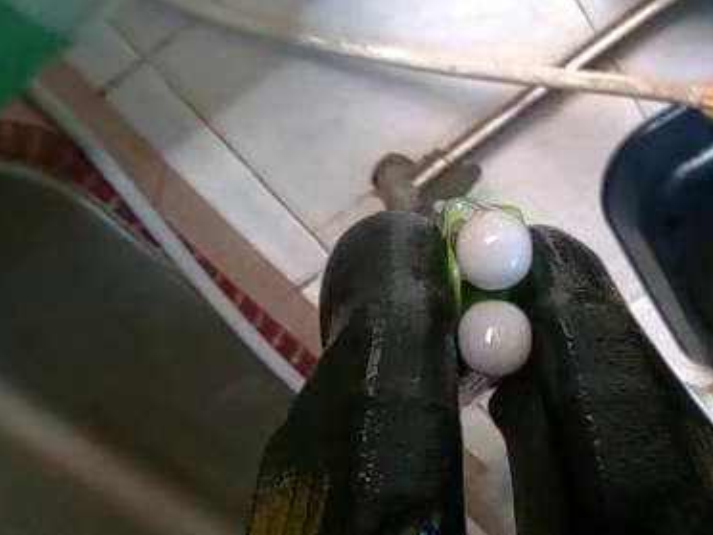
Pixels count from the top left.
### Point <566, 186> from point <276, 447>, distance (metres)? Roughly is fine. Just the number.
0.52

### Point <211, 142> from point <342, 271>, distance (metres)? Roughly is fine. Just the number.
0.44

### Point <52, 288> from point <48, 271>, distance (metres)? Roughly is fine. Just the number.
0.01

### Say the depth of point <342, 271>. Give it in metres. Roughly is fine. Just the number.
0.08

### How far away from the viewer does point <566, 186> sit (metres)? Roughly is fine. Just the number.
0.56

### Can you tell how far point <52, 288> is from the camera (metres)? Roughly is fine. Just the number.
0.43

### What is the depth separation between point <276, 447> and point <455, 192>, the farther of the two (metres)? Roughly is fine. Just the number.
0.40

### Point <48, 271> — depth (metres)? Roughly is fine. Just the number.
0.43

